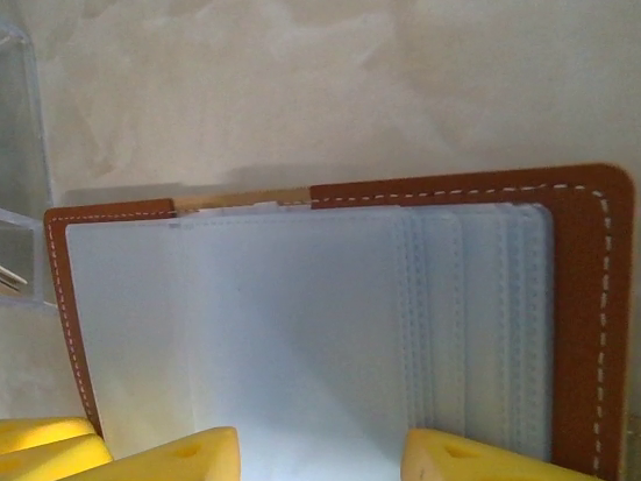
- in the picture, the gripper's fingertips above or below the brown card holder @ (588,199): below
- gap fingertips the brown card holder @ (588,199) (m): 0.066
